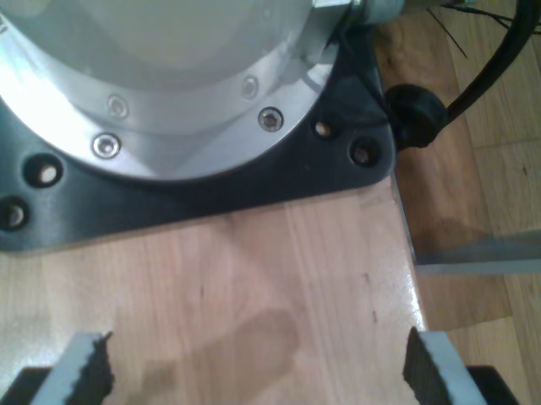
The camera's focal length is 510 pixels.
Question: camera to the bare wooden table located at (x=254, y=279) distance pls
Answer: 17.8 centimeters

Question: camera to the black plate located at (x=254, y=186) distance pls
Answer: 16.6 centimeters

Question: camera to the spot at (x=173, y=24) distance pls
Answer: 7.9 centimeters

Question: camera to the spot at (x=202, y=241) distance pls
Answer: 17.7 centimeters

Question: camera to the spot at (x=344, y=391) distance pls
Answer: 17.7 centimeters

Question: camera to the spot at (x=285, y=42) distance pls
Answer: 10.2 centimeters

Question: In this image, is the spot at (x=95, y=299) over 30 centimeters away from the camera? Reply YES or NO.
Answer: NO

